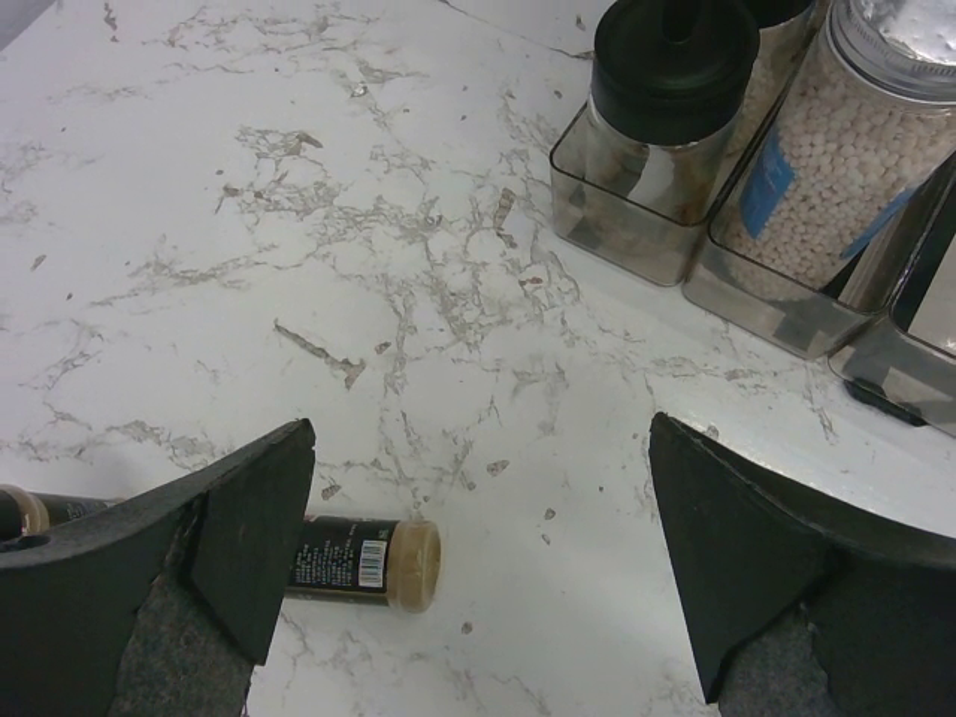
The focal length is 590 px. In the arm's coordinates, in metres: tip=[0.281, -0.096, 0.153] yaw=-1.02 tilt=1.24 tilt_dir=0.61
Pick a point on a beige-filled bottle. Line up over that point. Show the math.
Beige-filled bottle: pixel (837, 165)
Going straight down, the gripper lands at: (534, 502)
Error right in the image ≈ 0.121 m
Error up in the image ≈ 0.102 m
Image right, in the arm's axes = (cos(yaw), sin(yaw)) = (cos(-1.02), sin(-1.02)) = (0.523, -0.852)
Image up, in the arm's axes = (-sin(yaw), cos(yaw)) = (0.852, 0.523)
Move = error right · image right + error up · image up = 0.121 · (0.523, -0.852) + 0.102 · (0.852, 0.523) = (0.150, -0.050) m
New position = tip + move = (0.281, -0.096) + (0.150, -0.050) = (0.431, -0.146) m
Length of the move = √(0.150² + (-0.050)²) = 0.158 m
Lined up before the move (within 0.02 m)? 0.158 ≥ 0.02, so no
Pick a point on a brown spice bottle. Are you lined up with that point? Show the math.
Brown spice bottle: pixel (366, 560)
Going straight down, the gripper lands at: (534, 502)
Error right in the image ≈ -0.068 m
Error up in the image ≈ -0.028 m
Image right, in the arm's axes = (cos(yaw), sin(yaw)) = (cos(-1.02), sin(-1.02)) = (0.523, -0.852)
Image up, in the arm's axes = (-sin(yaw), cos(yaw)) = (0.852, 0.523)
Move = error right · image right + error up · image up = -0.068 · (0.523, -0.852) + (-0.028) · (0.852, 0.523) = (-0.059, 0.043) m
New position = tip + move = (0.281, -0.096) + (-0.059, 0.043) = (0.222, -0.053) m
Length of the move = √((-0.059)² + 0.043²) = 0.073 m
Lined up (within 0.02 m)? 0.073 ≥ 0.02, so no
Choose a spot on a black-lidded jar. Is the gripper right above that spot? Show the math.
Black-lidded jar: pixel (672, 90)
Going straight down, the gripper lands at: (534, 502)
Error right in the image ≈ 0.067 m
Error up in the image ≈ 0.132 m
Image right, in the arm's axes = (cos(yaw), sin(yaw)) = (cos(-1.02), sin(-1.02)) = (0.523, -0.852)
Image up, in the arm's axes = (-sin(yaw), cos(yaw)) = (0.852, 0.523)
Move = error right · image right + error up · image up = 0.067 · (0.523, -0.852) + 0.132 · (0.852, 0.523) = (0.148, 0.012) m
New position = tip + move = (0.281, -0.096) + (0.148, 0.012) = (0.429, -0.084) m
Length of the move = √(0.148² + 0.012²) = 0.148 m
Lined up (within 0.02 m)? 0.148 ≥ 0.02, so no
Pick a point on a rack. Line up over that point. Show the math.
Rack: pixel (628, 247)
Going straight down, the gripper lands at: (534, 502)
Error right in the image ≈ 0.054 m
Error up in the image ≈ 0.120 m
Image right, in the arm's axes = (cos(yaw), sin(yaw)) = (cos(-1.02), sin(-1.02)) = (0.523, -0.852)
Image up, in the arm's axes = (-sin(yaw), cos(yaw)) = (0.852, 0.523)
Move = error right · image right + error up · image up = 0.054 · (0.523, -0.852) + 0.120 · (0.852, 0.523) = (0.130, 0.017) m
New position = tip + move = (0.281, -0.096) + (0.130, 0.017) = (0.411, -0.079) m
Length of the move = √(0.130² + 0.017²) = 0.131 m
Lined up before the move (within 0.02 m)? 0.131 ≥ 0.02, so no
